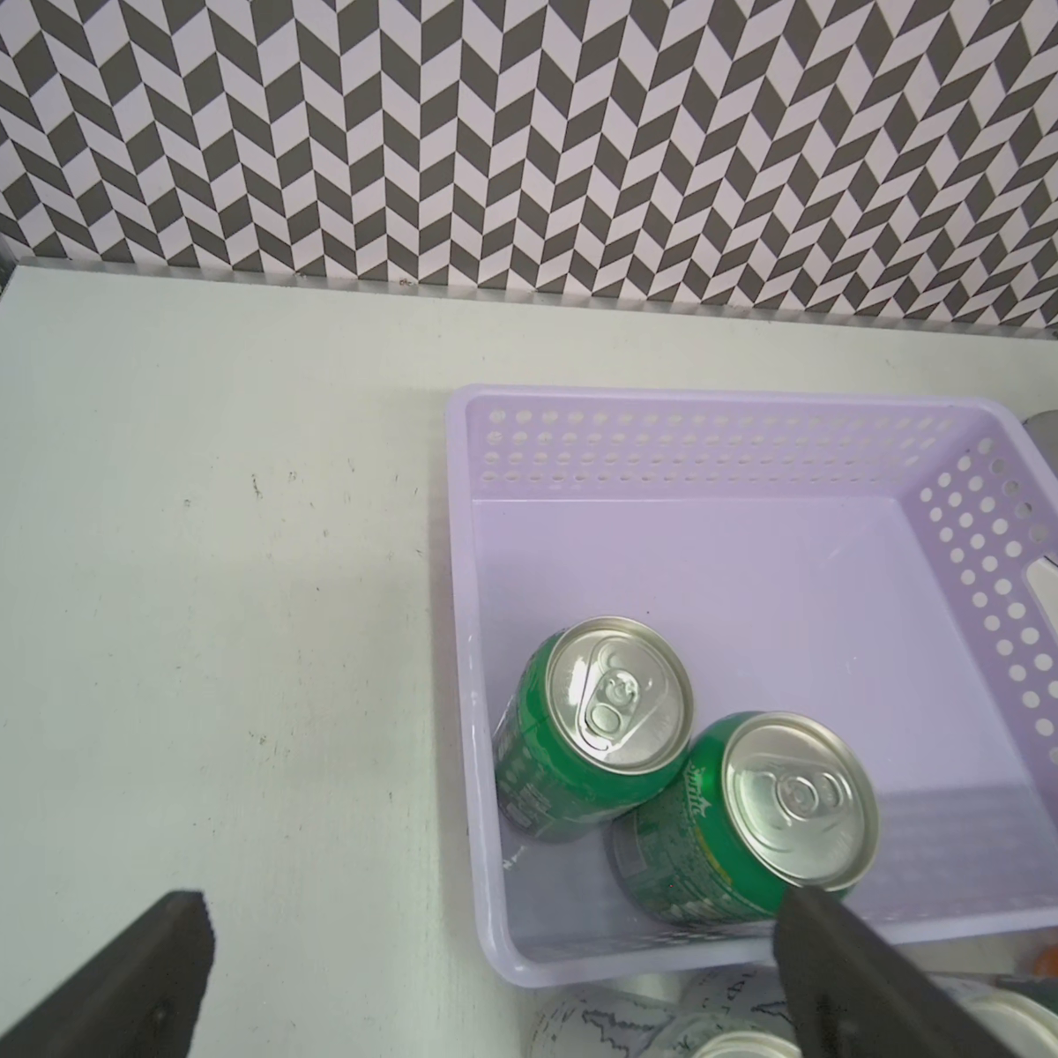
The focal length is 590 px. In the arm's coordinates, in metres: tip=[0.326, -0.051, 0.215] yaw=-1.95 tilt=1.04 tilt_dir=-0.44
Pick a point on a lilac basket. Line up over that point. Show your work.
Lilac basket: pixel (822, 538)
Going straight down, the gripper lands at: (411, 940)
Gap right in the picture ≈ 0.262 m
Gap up in the picture ≈ 0.215 m
Picture right, in the arm's axes = (cos(yaw), sin(yaw)) = (cos(-1.95), sin(-1.95)) = (-0.370, -0.929)
Picture up, in the arm's axes = (-sin(yaw), cos(yaw)) = (0.929, -0.370)
Move = gap right * picture right + gap up * picture up = 0.262 * (-0.370, -0.929) + 0.215 * (0.929, -0.370) = (0.103, -0.323) m
Target = tip + move = (0.326, -0.051) + (0.103, -0.323) = (0.429, -0.374) m
Length of the move = sqrt(0.103^2 + (-0.323)^2) = 0.339 m
Lined up already (within 0.02 m)? 0.339 >= 0.02, so no
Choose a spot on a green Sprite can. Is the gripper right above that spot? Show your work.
Green Sprite can: pixel (592, 736)
Going straight down, the gripper lands at: (411, 940)
Gap right in the picture ≈ 0.056 m
Gap up in the picture ≈ 0.052 m
Picture right, in the arm's axes = (cos(yaw), sin(yaw)) = (cos(-1.95), sin(-1.95)) = (-0.370, -0.929)
Picture up, in the arm's axes = (-sin(yaw), cos(yaw)) = (0.929, -0.370)
Move = gap right * picture right + gap up * picture up = 0.056 * (-0.370, -0.929) + 0.052 * (0.929, -0.370) = (0.028, -0.071) m
Target = tip + move = (0.326, -0.051) + (0.028, -0.071) = (0.354, -0.122) m
Length of the move = sqrt(0.028^2 + (-0.071)^2) = 0.076 m
Lined up (within 0.02 m)? 0.076 >= 0.02, so no
